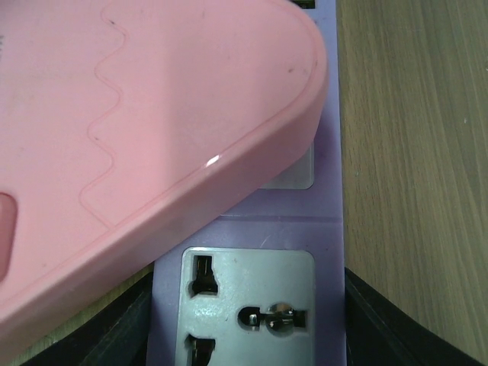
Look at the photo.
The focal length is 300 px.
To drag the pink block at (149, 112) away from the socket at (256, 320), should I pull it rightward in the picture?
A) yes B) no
B)

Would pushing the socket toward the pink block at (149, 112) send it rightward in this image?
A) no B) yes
A)

